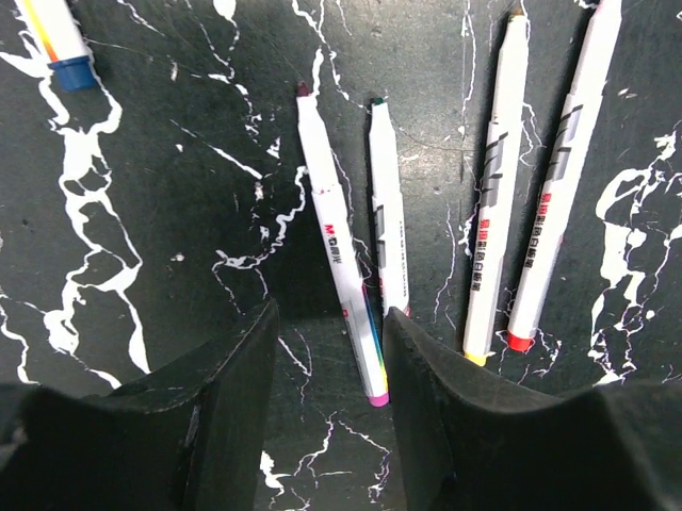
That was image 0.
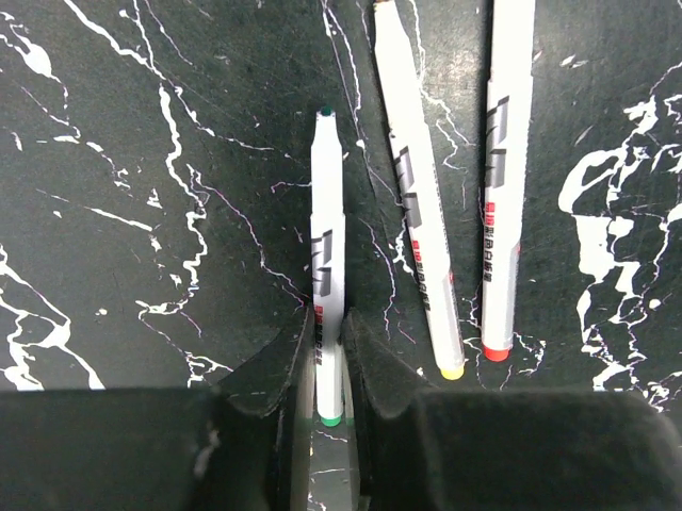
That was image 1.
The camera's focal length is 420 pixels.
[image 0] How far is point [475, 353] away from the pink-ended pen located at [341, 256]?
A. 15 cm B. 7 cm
B
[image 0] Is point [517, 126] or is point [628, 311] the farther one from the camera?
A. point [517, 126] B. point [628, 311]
B
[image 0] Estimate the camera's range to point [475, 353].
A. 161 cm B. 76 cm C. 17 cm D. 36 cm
C
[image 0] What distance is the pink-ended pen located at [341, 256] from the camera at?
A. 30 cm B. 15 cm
B
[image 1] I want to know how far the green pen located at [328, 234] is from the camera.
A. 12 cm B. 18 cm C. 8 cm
A
